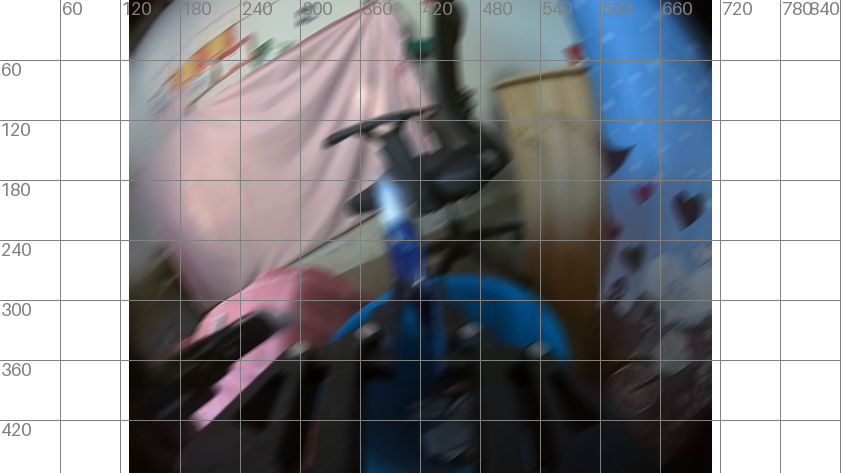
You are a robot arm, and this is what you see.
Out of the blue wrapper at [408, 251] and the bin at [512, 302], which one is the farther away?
The bin.

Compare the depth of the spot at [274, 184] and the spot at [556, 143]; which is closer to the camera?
The spot at [556, 143].

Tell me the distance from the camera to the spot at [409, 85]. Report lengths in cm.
94.1 centimeters.

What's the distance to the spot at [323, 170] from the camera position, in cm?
103.0 centimeters.

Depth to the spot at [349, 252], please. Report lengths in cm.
126.5 centimeters.

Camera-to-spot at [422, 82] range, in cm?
94.2 centimeters.

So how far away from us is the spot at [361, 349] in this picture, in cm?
6.9 centimeters.

